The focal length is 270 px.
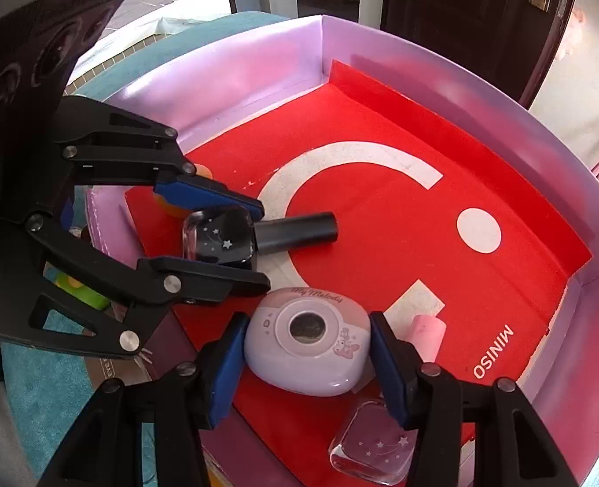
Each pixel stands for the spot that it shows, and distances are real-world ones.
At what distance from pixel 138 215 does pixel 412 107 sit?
20.1cm

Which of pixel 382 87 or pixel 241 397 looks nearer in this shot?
pixel 241 397

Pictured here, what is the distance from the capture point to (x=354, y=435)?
8.2cm

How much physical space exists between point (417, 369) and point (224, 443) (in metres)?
0.093

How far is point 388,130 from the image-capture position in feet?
0.593

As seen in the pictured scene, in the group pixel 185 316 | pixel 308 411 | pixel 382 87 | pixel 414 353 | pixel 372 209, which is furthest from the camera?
pixel 382 87

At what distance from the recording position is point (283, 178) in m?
0.167

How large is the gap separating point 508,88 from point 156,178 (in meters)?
0.860

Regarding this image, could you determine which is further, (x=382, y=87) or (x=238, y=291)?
(x=382, y=87)

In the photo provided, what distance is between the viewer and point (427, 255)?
0.446 feet

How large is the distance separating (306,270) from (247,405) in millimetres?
73

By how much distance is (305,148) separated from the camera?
17.8cm

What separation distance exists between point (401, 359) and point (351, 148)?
0.142 m

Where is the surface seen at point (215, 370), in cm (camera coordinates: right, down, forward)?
(-2.7, 4.0, 7.6)

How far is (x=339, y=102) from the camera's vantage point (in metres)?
0.201

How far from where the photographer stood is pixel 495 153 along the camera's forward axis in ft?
0.440

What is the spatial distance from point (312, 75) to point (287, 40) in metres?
0.050

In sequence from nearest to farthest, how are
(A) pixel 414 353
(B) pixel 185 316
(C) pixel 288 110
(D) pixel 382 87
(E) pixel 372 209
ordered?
1. (A) pixel 414 353
2. (B) pixel 185 316
3. (E) pixel 372 209
4. (D) pixel 382 87
5. (C) pixel 288 110

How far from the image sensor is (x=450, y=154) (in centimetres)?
15.9

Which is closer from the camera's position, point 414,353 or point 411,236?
point 414,353

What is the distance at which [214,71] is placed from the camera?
16.9cm

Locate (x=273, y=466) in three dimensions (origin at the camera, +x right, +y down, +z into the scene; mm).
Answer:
(-12, 100, 91)

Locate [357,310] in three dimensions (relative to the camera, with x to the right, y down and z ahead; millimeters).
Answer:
(23, 27, 105)
